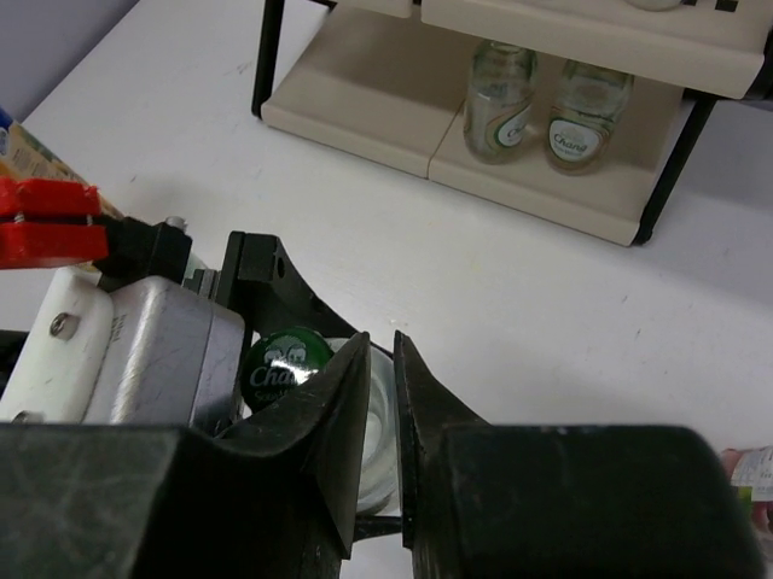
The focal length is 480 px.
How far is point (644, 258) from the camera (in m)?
0.49
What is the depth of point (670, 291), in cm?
47.2
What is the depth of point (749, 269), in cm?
47.4
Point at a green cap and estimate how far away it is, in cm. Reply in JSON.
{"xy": [288, 356], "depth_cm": 15.5}
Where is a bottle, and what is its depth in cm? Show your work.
Position in the image: (503, 72)
Endpoints: (466, 98), (529, 108)
Size in pixels = √((529 − 466)² + (108 − 98)²) = 64 px
Actual size ≈ 6.1 cm
Depth = focal length × actual size ÷ size in pixels = 480 × 6.1 ÷ 64 = 45.8 cm
